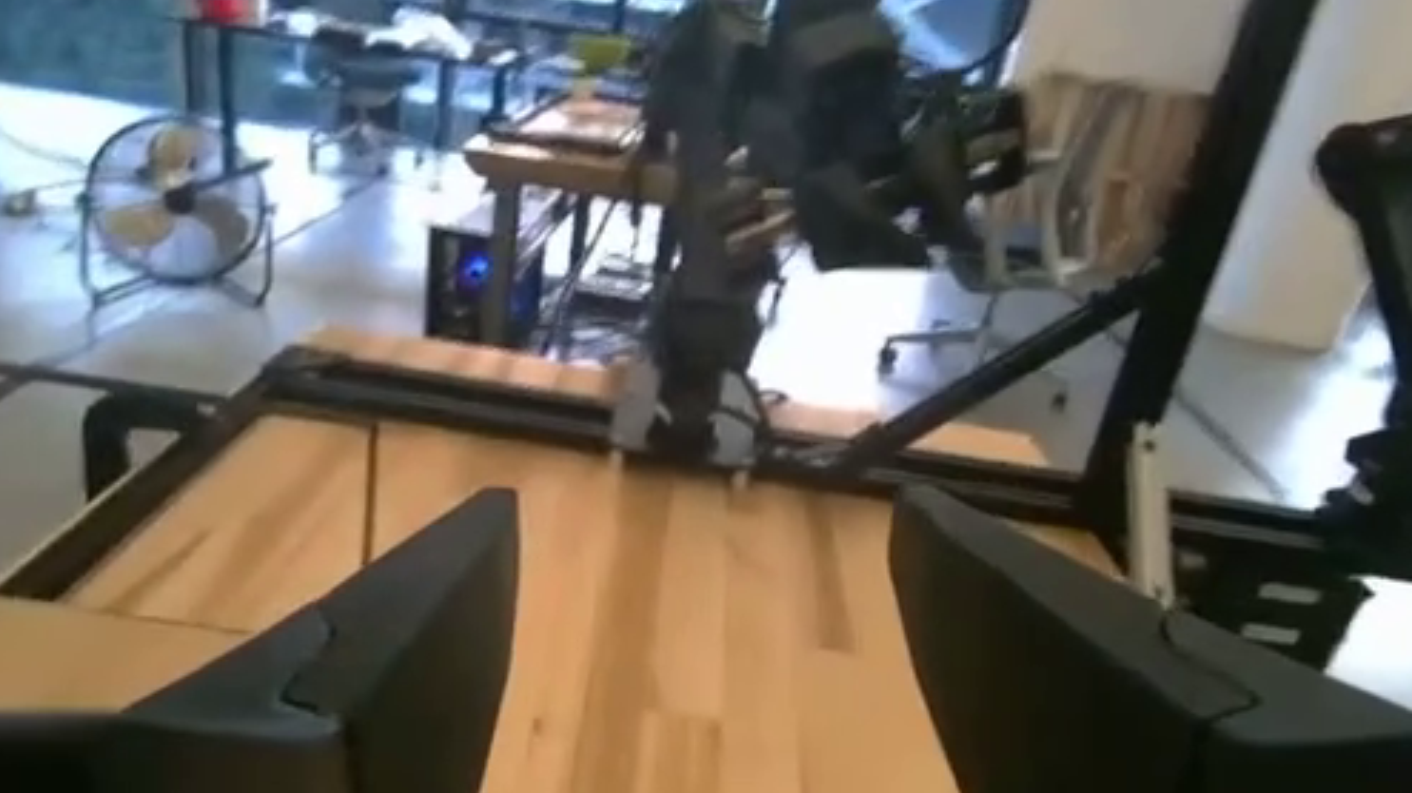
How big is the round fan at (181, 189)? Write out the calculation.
Real size ≈ 60.1 cm
Endpoints: (137, 268), (216, 130)
Size in the image = √((216 − 137)² + (268 − 130)²) = 159 px
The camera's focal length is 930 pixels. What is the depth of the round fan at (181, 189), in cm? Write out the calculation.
Distance from the camera = focal length × real size ÷ size in the image = 930 × 60.1 ÷ 159 = 351.5 cm
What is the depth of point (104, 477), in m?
0.711
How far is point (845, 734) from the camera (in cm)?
54.8
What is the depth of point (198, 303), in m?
3.208
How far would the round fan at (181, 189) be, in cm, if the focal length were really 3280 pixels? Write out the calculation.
Distance from the camera = focal length × real size ÷ size in the image = 3280 × 60.1 ÷ 159 = 1239.8 cm
